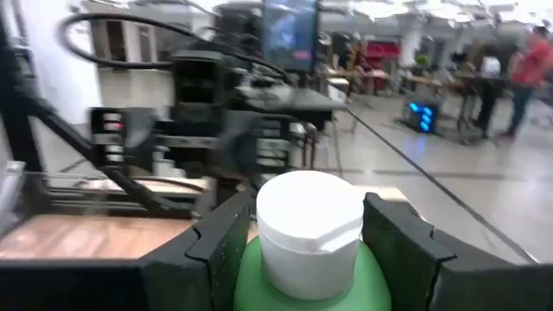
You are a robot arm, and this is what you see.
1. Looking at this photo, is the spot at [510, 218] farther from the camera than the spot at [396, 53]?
No.
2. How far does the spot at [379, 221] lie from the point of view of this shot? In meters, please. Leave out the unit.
0.08
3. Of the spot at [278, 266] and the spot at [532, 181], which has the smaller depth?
spot at [278, 266]
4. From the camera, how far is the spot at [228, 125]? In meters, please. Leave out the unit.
0.24
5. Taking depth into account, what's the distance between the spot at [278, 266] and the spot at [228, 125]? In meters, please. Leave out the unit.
0.18
